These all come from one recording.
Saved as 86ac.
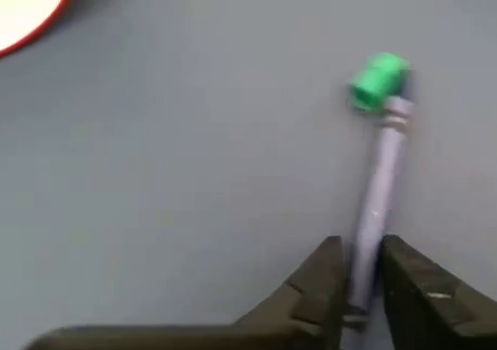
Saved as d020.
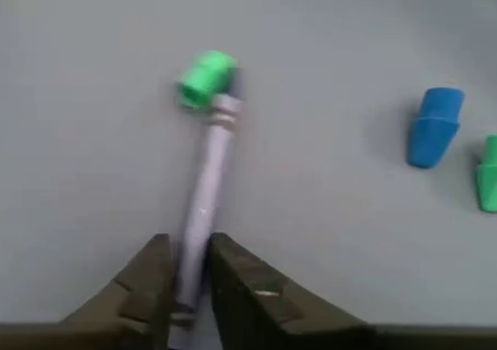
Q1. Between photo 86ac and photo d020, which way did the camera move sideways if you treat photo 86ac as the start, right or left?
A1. Right

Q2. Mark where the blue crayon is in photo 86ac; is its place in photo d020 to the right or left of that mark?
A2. Left

